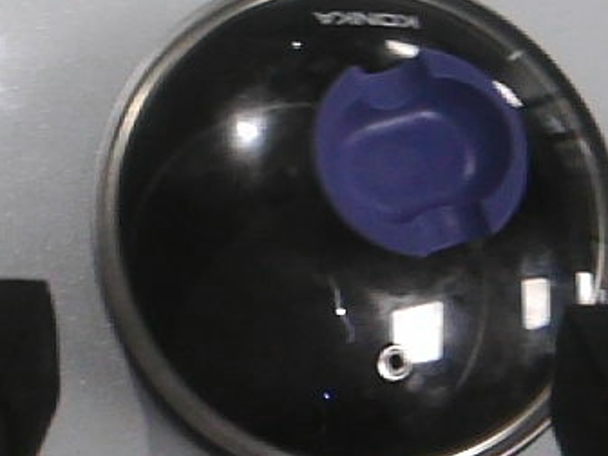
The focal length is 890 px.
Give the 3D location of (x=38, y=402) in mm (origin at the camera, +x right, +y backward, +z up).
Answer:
(-30, -103, -19)

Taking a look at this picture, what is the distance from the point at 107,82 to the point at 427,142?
0.575ft

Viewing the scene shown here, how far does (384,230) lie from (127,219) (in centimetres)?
8.2

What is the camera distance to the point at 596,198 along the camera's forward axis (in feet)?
0.987

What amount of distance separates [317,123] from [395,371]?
0.258ft

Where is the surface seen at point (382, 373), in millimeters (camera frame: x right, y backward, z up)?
(23, -264, -42)

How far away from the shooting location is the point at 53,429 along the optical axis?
33.2cm

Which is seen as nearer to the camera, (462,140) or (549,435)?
(462,140)

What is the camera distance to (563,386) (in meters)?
0.105

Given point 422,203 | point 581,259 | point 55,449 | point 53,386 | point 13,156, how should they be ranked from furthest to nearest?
point 13,156, point 55,449, point 581,259, point 422,203, point 53,386

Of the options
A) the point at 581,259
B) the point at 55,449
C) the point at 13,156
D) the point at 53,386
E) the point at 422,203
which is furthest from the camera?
the point at 13,156

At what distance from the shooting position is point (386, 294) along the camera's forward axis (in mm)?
266

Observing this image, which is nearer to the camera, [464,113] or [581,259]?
[464,113]

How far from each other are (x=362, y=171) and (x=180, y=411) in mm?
87

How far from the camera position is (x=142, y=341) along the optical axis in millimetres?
260

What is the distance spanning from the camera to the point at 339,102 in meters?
0.240

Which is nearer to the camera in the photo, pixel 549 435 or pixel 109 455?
pixel 109 455

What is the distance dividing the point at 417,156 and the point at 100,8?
0.196 meters

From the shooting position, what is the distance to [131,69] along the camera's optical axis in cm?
37.6

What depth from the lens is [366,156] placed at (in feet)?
0.788

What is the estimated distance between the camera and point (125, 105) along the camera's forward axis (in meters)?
0.280

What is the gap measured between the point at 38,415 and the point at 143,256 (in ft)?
0.543

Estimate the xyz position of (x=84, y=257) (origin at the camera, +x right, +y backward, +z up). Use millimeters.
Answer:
(-86, -351, -11)
